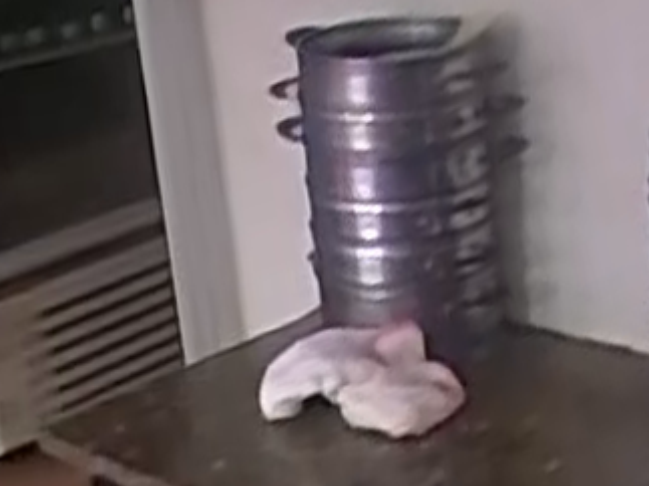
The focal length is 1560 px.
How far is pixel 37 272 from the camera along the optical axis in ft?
8.039

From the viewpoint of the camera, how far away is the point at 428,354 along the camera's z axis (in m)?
1.439

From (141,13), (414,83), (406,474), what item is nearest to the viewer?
(406,474)

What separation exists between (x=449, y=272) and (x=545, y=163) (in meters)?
0.140

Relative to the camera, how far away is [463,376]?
1449 millimetres

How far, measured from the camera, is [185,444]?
137.5cm

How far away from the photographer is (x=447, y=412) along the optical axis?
4.460 feet

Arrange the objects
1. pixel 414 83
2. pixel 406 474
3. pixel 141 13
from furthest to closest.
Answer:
pixel 141 13, pixel 414 83, pixel 406 474

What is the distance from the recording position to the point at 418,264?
143.2 cm

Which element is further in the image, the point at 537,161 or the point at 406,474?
the point at 537,161

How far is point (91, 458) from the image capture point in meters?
1.356

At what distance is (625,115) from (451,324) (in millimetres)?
248

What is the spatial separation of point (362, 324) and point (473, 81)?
0.245m

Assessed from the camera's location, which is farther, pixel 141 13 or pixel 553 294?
pixel 141 13

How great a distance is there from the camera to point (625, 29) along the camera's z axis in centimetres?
139.7

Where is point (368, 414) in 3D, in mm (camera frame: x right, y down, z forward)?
(38, 147, 1334)

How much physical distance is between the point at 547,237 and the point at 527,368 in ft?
0.445

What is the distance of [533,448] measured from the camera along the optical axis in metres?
1.291

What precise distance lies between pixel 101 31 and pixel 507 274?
1.474m

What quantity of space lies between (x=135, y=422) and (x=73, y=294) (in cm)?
110.1

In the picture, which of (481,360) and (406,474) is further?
(481,360)

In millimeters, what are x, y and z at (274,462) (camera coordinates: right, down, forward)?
(-42, 185, 1312)

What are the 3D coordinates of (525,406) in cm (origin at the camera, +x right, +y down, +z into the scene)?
(17.6, 14.3, 136.3)
